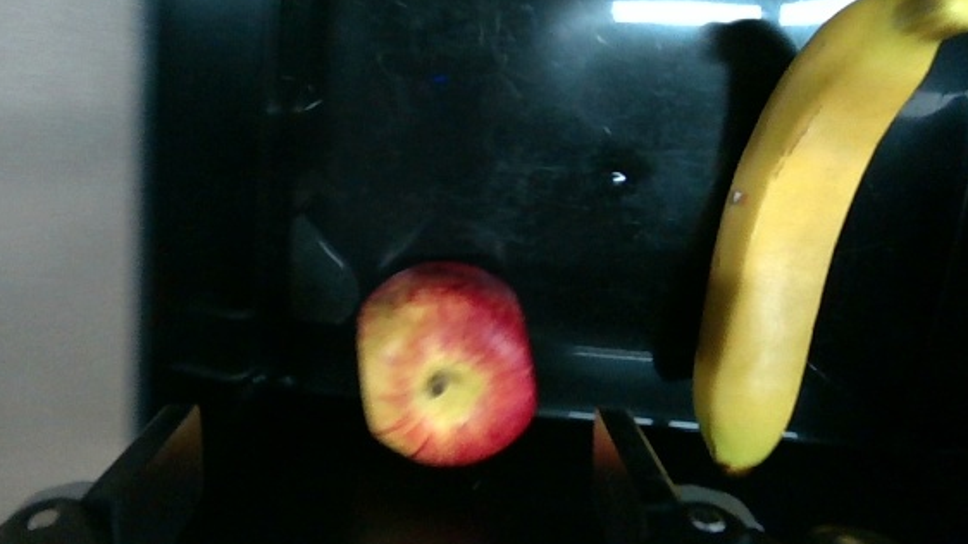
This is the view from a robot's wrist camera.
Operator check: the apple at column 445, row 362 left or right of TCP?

Right.

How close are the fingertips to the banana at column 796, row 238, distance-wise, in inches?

Roughly 7 in.

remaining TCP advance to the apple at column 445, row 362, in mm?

Roughly 61 mm.

